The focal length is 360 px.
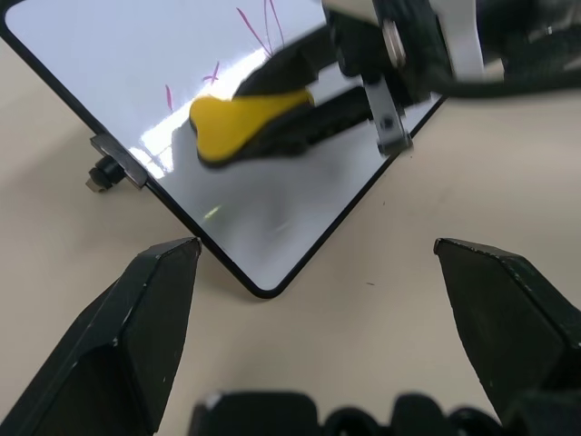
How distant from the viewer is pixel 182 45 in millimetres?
187

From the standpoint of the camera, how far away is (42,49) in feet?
0.498

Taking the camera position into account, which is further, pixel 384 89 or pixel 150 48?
pixel 150 48

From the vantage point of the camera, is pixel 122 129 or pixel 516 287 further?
pixel 122 129

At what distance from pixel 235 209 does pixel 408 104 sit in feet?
0.320

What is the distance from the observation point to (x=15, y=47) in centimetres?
15.1

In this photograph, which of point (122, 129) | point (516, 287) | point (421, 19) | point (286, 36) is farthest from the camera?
point (286, 36)

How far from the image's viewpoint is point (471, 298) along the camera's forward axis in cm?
8.6

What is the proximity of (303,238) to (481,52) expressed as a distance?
0.122 meters

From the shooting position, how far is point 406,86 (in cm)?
13.7

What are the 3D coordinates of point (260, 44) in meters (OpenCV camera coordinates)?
(-0.017, -0.104, 0.208)

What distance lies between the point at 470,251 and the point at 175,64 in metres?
0.168

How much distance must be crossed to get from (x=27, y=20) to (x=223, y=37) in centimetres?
9.1

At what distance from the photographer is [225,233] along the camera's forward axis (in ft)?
0.604

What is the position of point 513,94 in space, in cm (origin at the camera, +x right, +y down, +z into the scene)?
(6.7, -3.8, 10.5)

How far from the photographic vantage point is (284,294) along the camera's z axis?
194mm

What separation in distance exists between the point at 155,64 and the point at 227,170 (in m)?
0.064

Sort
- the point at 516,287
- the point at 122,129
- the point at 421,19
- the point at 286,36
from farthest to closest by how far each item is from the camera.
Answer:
the point at 286,36, the point at 122,129, the point at 421,19, the point at 516,287

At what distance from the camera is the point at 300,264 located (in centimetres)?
19.8

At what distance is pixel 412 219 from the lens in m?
0.217

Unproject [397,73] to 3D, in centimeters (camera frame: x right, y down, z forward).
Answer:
(4.0, -5.5, 13.2)

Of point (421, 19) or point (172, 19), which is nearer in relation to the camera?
point (421, 19)

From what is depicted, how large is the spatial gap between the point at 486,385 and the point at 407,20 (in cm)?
10.8
